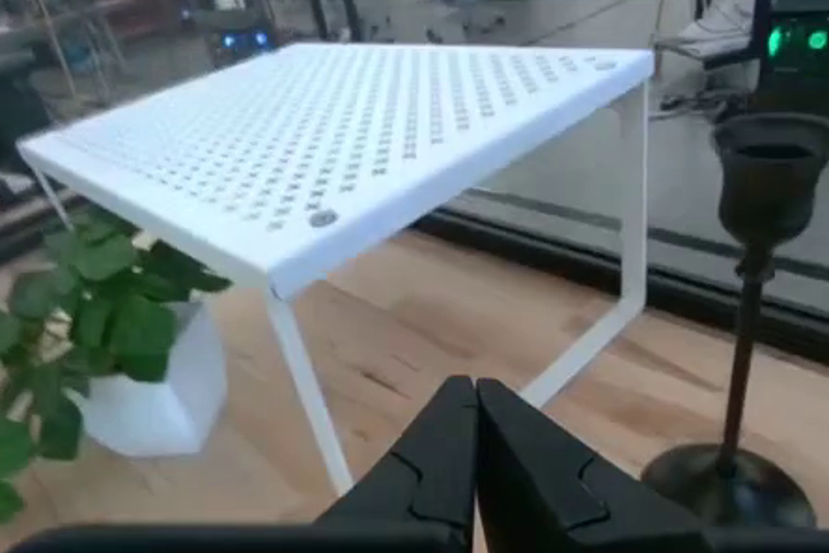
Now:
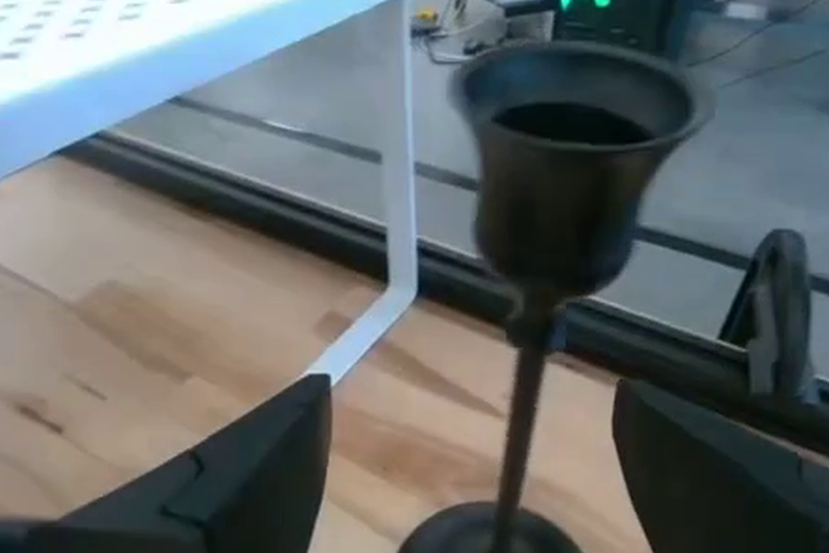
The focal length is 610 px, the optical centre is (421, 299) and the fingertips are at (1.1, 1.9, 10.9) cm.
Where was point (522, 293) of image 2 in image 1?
[744, 245]
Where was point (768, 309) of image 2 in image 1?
out of view
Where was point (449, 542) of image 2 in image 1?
[684, 457]
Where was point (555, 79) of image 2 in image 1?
[763, 132]
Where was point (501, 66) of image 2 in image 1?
[733, 127]
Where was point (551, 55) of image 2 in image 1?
[757, 120]
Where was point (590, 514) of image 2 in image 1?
[800, 457]
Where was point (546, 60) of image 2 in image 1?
[757, 123]
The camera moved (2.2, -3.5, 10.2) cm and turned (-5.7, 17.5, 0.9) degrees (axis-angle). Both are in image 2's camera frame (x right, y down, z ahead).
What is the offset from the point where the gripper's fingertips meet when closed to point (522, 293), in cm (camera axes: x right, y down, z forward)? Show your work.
Match in image 1: (744, 245)
Lens distortion: small
With the camera's turn undone = (744, 245) rotated by (5.7, -17.5, -0.9) degrees = (534, 188)
Disparity in y = 188 - 293 = -105 px
Pixels from centre = 188 - 299 = -111 px
Depth = (focal length * move down - pixels from centre * move ahead) / disparity = (610 * (-3.5) - (-111) * 10.2) / (-105) = (-2135 - (-1132.2)) / (-105) = -1002.8 / (-105) = 9.6 cm
Right of the camera = (x - centre x) * depth / focal length = (522 - 421) * 9.6 / 610 = 1.6 cm
Down from the camera = (y - centre y) * depth / focal length = (293 - 299) * 9.6 / 610 = -0.1 cm
From the fingertips = (right, down, depth) - fingertips = (1.6, -0.1, 9.6) - (1.1, 1.9, 10.9) = (0.5, -2.0, -1.3) cm
Is that point where the fingertips would close? no
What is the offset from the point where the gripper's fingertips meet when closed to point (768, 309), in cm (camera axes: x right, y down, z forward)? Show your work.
Match in image 1: out of view, so can't triangulate
Estimated depth ≈ 25.5 cm
Right of the camera = (x - centre x) * depth / focal length = (768 - 421) * 25.5 / 610 = 14.5 cm
Down from the camera = (y - centre y) * depth / focal length = (309 - 299) * 25.5 / 610 = 0.4 cm
From the fingertips = (right, down, depth) - fingertips = (14.5, 0.4, 25.5) - (1.1, 1.9, 10.9) = (13.4, -1.5, 14.6) cm
Is that point where the fingertips would close? no
